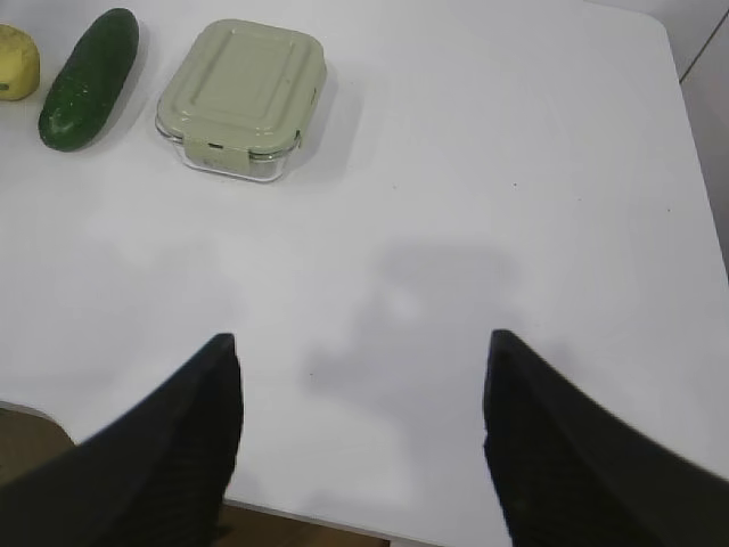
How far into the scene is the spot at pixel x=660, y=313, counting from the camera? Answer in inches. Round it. 17in, roughly.
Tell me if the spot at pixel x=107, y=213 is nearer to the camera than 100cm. yes
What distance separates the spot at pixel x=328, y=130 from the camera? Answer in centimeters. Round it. Roughly 49cm from the viewpoint.
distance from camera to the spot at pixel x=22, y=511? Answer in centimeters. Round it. I'd say 6cm.
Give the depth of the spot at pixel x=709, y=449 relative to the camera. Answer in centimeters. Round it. The spot at pixel x=709, y=449 sits about 37cm away.
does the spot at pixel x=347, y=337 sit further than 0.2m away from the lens yes
